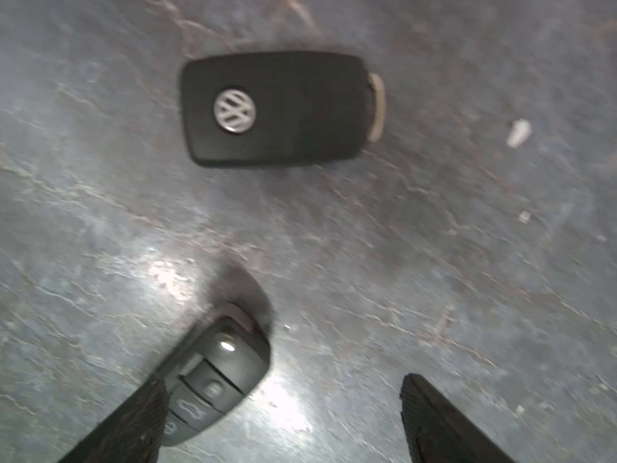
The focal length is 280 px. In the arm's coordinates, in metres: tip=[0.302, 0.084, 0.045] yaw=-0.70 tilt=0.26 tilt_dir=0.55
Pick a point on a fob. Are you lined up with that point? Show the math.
Fob: at (270, 108)
Going straight down, the gripper lands at: (278, 337)
Gap right in the picture ≈ -0.003 m
Gap up in the picture ≈ 0.089 m
Picture right, in the arm's axes = (cos(yaw), sin(yaw)) = (cos(-0.70), sin(-0.70)) = (0.765, -0.644)
Picture up, in the arm's axes = (-sin(yaw), cos(yaw)) = (0.644, 0.765)
Move = gap right × picture right + gap up × picture up = -0.003 × (0.765, -0.644) + 0.089 × (0.644, 0.765) = (0.055, 0.070) m
Target = tip + move = (0.302, 0.084) + (0.055, 0.070) = (0.357, 0.154) m
Length of the move = √(0.055² + 0.070²) = 0.089 m
Lined up (within 0.02 m)? 0.089 ≥ 0.02, so no
